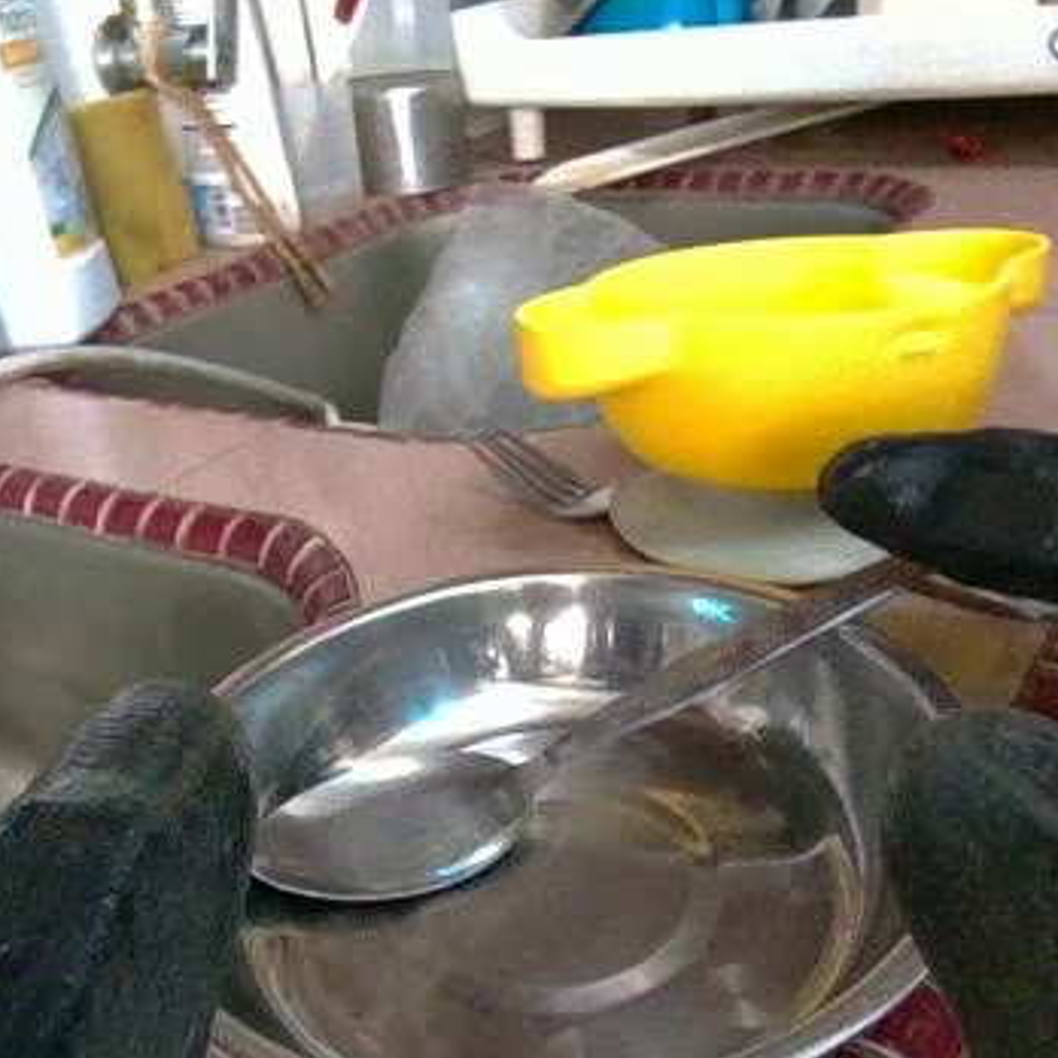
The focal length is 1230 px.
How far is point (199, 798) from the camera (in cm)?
8.9
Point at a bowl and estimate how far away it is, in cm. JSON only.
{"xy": [740, 360], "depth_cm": 28.4}
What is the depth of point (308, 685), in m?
0.26
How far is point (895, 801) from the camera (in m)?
0.10
